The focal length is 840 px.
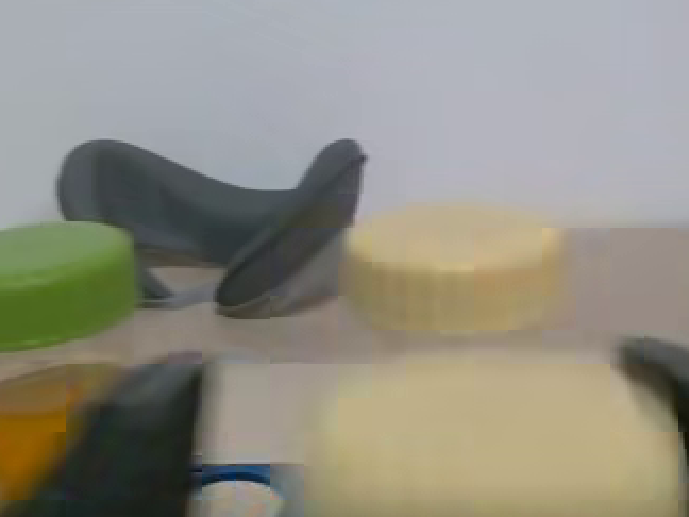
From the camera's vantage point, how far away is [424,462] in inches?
2.92

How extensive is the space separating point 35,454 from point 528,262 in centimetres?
10.2

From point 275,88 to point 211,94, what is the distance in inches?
1.57

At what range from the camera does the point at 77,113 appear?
1.745ft

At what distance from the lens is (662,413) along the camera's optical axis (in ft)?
0.260

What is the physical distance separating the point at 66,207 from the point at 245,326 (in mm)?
146

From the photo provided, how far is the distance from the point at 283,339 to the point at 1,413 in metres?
0.265

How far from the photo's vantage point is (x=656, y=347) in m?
0.090

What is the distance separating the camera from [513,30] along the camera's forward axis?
1.710 feet

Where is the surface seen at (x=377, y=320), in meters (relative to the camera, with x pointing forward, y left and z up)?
(0.078, -0.003, -0.006)

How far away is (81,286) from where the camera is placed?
0.135 m

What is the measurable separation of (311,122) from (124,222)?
132mm

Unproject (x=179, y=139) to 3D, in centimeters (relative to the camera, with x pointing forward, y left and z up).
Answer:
(53.6, 10.4, 7.5)

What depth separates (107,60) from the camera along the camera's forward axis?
0.523 m

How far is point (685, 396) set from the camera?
0.078m

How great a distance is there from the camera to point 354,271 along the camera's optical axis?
85 millimetres

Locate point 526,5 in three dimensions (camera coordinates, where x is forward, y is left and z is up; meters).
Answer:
(0.518, -0.109, 0.151)

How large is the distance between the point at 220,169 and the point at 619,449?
0.485 m
